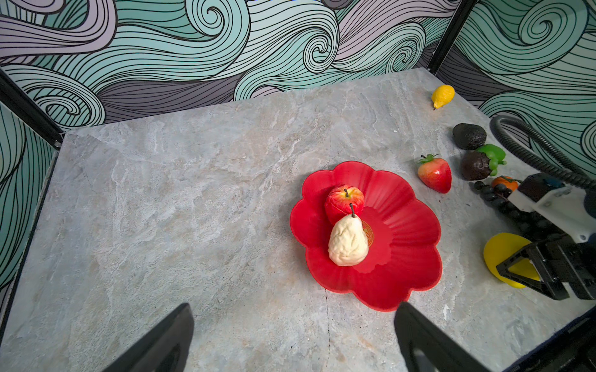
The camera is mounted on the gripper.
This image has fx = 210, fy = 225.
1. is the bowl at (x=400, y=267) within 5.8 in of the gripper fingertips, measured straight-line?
No
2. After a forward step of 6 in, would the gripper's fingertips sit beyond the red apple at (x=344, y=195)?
No
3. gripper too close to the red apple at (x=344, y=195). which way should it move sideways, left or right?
Left
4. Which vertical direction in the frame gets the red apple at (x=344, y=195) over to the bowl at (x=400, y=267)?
Down
